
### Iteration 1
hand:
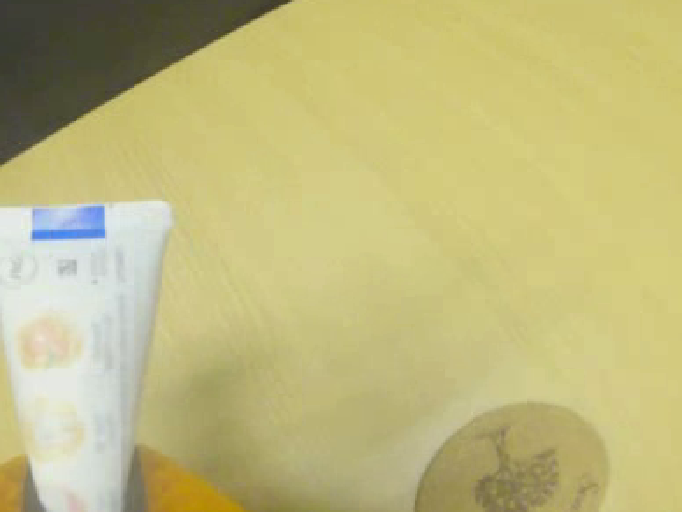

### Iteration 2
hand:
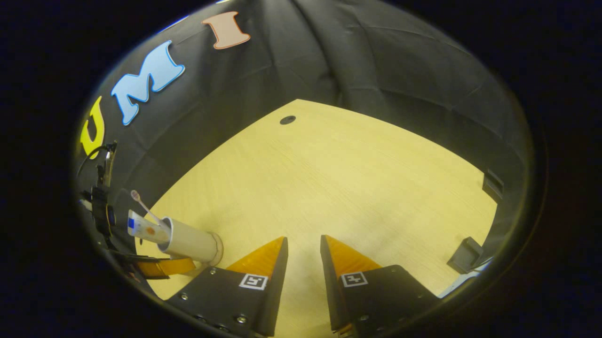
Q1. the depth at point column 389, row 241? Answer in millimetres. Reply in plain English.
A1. I'd estimate 177 millimeters.

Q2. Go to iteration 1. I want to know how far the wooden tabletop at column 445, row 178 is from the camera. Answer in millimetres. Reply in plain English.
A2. Around 337 millimeters.

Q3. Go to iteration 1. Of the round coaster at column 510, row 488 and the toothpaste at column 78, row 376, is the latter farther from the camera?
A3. no

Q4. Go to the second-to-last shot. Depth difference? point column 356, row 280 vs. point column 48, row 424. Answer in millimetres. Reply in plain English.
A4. I'd say 200 millimeters.

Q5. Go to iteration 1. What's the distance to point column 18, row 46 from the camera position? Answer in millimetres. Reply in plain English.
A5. I'd estimate 364 millimeters.

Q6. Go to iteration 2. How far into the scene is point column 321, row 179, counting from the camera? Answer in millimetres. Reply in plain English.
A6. I'd say 284 millimeters.

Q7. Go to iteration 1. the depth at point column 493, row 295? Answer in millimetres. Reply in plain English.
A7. I'd say 291 millimeters.

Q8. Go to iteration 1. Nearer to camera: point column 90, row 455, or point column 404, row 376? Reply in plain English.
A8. Should be point column 90, row 455.

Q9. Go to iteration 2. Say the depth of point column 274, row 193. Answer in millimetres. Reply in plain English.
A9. The camera is 295 millimeters from point column 274, row 193.

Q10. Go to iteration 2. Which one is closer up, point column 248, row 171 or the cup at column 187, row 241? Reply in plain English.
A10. The cup at column 187, row 241 is closer to the camera.

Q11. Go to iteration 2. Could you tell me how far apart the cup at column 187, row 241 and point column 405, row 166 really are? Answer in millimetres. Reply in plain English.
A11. The distance is about 403 millimeters.

